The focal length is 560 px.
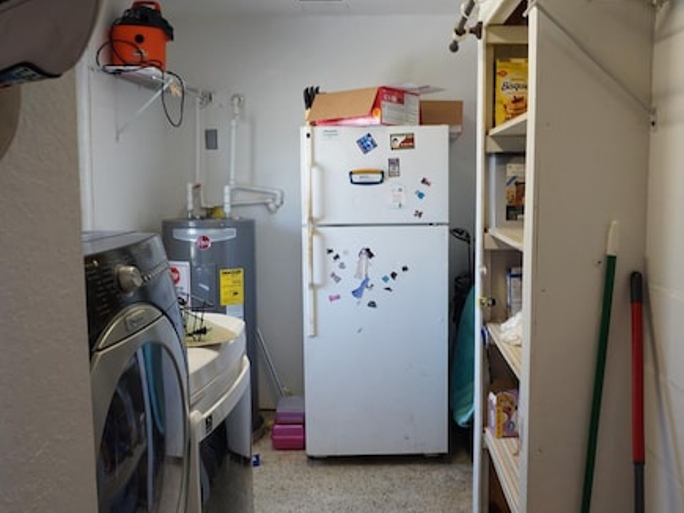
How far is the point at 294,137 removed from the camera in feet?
10.9

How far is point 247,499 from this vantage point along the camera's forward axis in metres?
1.52

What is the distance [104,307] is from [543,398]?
1.04 m

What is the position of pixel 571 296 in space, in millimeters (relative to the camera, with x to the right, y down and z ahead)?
(564, 98, 1355)

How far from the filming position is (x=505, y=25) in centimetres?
201

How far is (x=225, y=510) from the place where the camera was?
1359 mm

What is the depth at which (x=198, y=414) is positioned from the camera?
3.93 ft

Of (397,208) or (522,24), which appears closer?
(522,24)

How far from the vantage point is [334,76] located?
325 cm

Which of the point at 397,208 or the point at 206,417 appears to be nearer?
the point at 206,417

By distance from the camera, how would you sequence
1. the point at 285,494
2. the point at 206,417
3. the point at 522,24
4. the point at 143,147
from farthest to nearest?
1. the point at 143,147
2. the point at 285,494
3. the point at 522,24
4. the point at 206,417

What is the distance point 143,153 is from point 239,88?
67 centimetres

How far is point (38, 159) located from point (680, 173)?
4.00 ft

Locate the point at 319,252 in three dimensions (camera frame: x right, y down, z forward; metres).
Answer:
(-0.10, -0.02, 2.74)

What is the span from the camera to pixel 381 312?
109 inches

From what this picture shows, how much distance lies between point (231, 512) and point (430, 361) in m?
1.55

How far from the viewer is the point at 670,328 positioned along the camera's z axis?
1.25 meters

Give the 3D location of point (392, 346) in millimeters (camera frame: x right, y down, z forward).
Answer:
(252, 448, 2771)

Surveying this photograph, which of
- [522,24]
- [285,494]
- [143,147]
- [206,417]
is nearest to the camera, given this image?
[206,417]

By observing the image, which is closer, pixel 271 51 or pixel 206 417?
pixel 206 417

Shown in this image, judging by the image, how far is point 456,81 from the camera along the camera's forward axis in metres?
3.19

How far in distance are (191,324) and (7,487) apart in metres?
0.96

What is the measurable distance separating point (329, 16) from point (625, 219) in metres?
2.40
